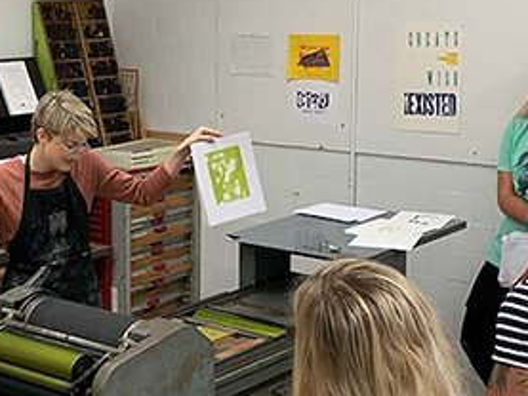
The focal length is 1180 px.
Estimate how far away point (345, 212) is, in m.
4.33
